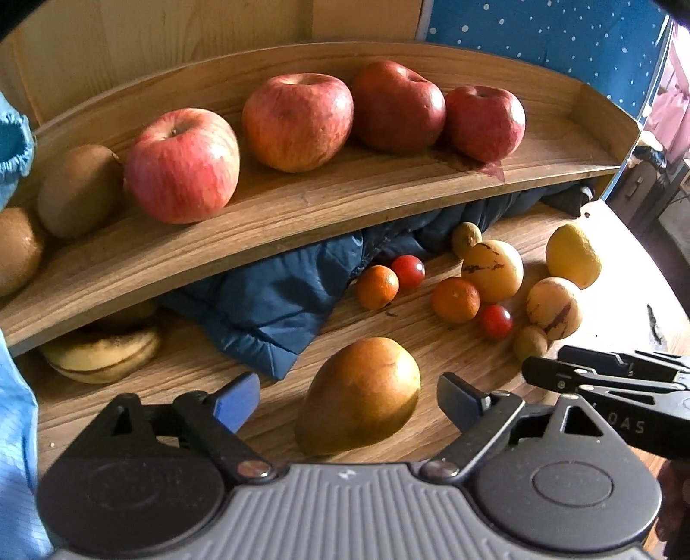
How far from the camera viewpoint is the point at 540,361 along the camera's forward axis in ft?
0.554

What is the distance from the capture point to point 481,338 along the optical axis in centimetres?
21.1

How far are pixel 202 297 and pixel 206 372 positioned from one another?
47mm

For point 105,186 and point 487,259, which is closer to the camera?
point 105,186

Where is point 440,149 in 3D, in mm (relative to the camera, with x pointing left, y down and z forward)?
(-69, -112, 215)

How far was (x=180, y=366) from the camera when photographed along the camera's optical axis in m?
0.181

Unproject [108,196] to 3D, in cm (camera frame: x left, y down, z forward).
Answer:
(13.8, -5.8, 13.8)

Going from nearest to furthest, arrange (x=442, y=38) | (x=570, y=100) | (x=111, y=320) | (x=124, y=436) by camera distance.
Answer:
(x=124, y=436)
(x=111, y=320)
(x=442, y=38)
(x=570, y=100)

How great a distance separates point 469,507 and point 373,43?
0.257m

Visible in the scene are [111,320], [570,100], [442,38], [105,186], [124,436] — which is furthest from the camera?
[570,100]

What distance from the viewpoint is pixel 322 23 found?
16.1 centimetres

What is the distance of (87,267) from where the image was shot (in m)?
0.136

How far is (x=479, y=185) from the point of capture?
200mm

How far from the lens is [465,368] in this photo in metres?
0.199

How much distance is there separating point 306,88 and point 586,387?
215mm

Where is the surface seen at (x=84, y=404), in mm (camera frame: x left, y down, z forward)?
(181, 73, 154)

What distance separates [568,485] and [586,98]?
47.7cm

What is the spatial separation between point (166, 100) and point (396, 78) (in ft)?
0.471

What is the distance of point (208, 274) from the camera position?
0.154 metres

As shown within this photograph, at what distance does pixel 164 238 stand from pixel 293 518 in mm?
155

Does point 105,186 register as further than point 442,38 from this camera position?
No

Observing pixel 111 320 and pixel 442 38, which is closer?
pixel 111 320

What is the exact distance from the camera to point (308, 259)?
0.587 ft
